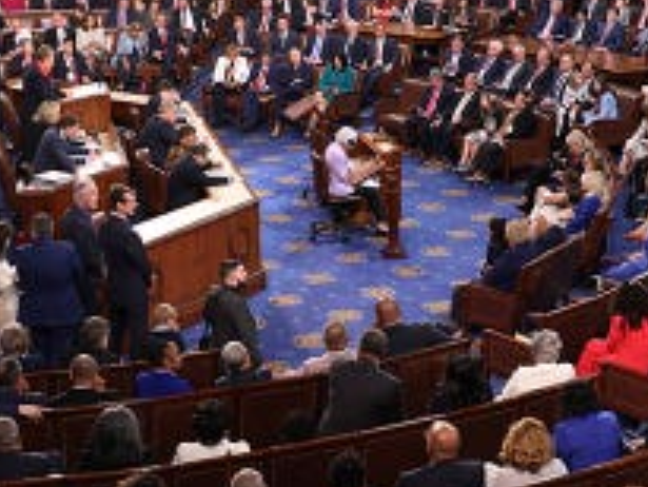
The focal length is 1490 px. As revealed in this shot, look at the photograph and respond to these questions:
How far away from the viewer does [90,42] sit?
19963mm

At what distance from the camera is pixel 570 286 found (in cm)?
1251

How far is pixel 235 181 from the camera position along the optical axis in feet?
44.5

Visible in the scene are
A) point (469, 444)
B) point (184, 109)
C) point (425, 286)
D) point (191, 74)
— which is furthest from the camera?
point (191, 74)

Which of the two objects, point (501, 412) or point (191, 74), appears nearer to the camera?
point (501, 412)

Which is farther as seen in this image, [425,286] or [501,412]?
[425,286]

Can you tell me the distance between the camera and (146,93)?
19.8 metres

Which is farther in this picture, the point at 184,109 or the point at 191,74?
the point at 191,74

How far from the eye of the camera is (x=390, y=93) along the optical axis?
19.7m

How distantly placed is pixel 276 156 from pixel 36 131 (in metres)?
3.30

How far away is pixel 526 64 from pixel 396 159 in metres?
5.10

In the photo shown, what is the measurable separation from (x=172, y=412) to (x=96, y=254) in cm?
276

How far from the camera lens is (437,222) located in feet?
50.3

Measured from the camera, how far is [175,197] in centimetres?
1310

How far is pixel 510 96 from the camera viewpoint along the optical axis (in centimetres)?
1818

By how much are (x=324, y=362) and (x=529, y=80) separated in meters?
10.3

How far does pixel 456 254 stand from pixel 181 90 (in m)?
8.23

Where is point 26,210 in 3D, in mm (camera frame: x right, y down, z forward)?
(-2590, -290, 13245)

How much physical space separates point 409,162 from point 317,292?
522cm

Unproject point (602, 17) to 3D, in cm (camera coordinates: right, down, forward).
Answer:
(391, -317, 2073)

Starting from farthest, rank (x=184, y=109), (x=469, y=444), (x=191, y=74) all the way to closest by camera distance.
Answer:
(x=191, y=74)
(x=184, y=109)
(x=469, y=444)

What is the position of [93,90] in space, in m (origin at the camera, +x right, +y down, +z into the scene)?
(-2.57, -1.71, 16.87)

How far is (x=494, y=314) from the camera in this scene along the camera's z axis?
38.0ft
